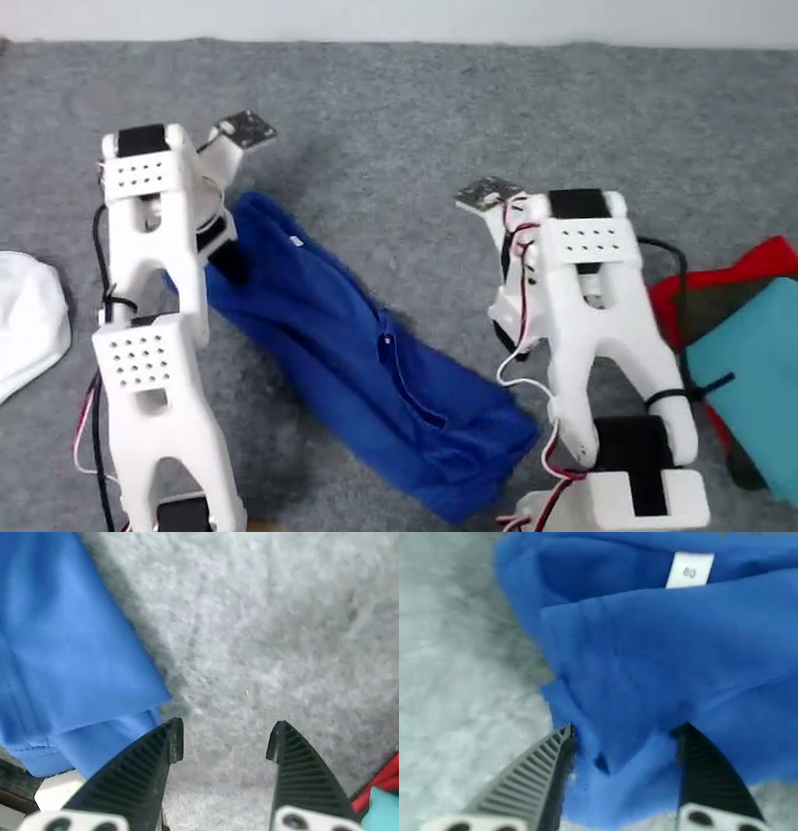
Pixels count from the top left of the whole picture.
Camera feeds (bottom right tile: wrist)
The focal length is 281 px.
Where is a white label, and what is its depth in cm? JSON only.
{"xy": [689, 571], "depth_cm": 10.8}
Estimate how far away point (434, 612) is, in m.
0.116
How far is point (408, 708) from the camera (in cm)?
13.1
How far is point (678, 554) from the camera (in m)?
0.109
